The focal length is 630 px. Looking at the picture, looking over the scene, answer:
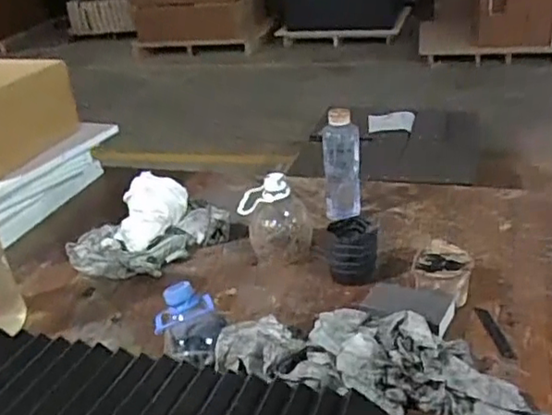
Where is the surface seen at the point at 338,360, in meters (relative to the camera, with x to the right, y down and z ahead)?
(0.066, 0.160, 0.652)

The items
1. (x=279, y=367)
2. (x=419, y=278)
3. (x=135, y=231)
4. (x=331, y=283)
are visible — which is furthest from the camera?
(x=135, y=231)

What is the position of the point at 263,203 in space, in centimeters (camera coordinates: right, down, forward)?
(-1.7, -0.6, 87.4)

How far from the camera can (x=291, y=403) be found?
470 mm

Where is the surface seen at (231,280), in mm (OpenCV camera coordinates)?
(-63, 103, 891)

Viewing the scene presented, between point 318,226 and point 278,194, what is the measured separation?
16.9 cm

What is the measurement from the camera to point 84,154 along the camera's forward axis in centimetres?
109.4

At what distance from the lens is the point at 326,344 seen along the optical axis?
70.9 cm

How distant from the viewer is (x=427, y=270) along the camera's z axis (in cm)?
75.5

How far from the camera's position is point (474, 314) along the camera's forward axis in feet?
2.45

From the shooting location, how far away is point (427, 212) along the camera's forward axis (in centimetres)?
97.8

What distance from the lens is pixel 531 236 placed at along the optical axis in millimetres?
890

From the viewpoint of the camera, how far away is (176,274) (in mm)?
904

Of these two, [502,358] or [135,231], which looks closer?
[502,358]

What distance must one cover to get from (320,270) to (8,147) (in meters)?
0.61

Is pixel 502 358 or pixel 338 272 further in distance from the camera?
pixel 338 272

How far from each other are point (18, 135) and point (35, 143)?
0.096 feet

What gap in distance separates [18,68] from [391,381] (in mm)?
852

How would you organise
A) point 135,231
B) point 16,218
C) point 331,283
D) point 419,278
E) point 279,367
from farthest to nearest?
point 16,218, point 135,231, point 331,283, point 419,278, point 279,367

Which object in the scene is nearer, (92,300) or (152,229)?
(92,300)

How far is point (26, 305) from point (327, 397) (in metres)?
0.53

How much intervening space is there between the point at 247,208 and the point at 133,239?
18.9cm

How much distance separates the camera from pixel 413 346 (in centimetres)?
65.1
